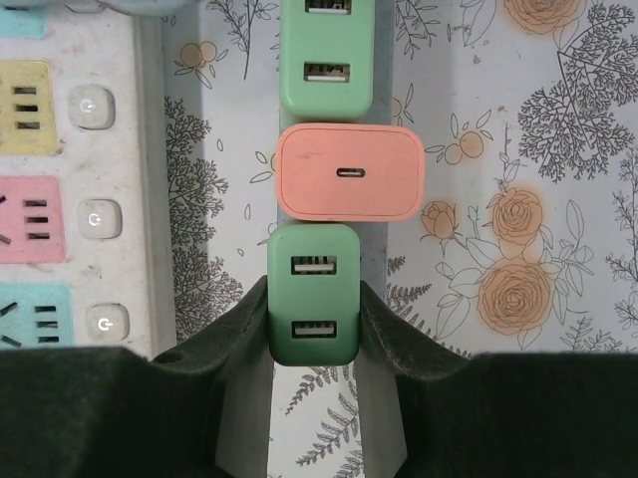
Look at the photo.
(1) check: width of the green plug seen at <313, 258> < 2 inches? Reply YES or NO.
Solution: YES
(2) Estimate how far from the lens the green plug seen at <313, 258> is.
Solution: 11.0 centimeters
